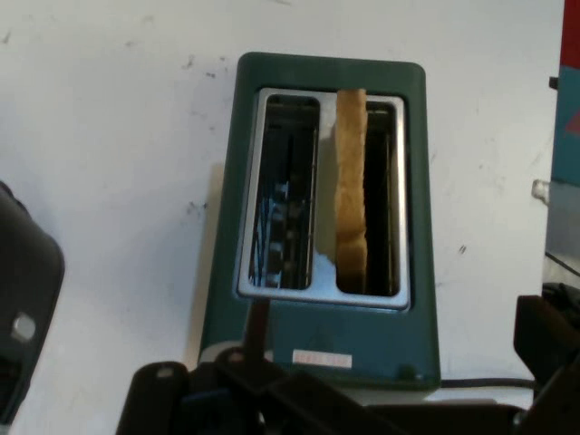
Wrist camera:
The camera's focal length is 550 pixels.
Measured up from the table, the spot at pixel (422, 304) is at 154 mm.
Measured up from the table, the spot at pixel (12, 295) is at 71 mm.
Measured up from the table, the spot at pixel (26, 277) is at 60 mm.
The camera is 435 mm above the table.
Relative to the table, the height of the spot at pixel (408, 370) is 154 mm.
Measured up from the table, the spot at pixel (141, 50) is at 0 mm.
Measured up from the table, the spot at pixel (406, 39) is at 0 mm.
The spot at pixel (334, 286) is 155 mm above the table.
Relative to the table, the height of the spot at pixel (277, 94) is 155 mm.
